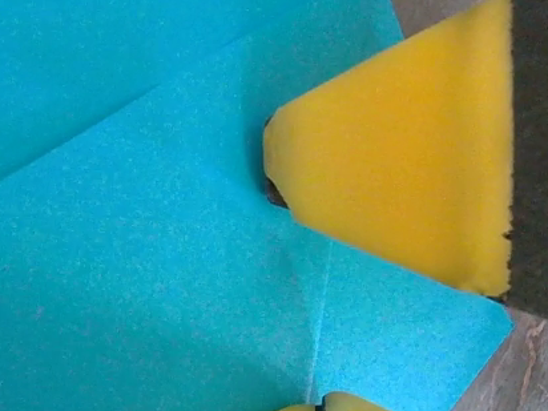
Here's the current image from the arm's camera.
* **distance from camera to the paper at column 104, row 245:** 71 millimetres
* **distance from camera to the spot at pixel column 52, row 65:** 67 millimetres
* **distance from camera to the spot at pixel column 313, row 209:** 75 millimetres
* **distance from camera to the spot at pixel column 275, row 333:** 88 millimetres
* **distance from camera to the spot at pixel column 182, row 275:** 78 millimetres
* **distance from camera to the spot at pixel column 524, row 228:** 57 millimetres
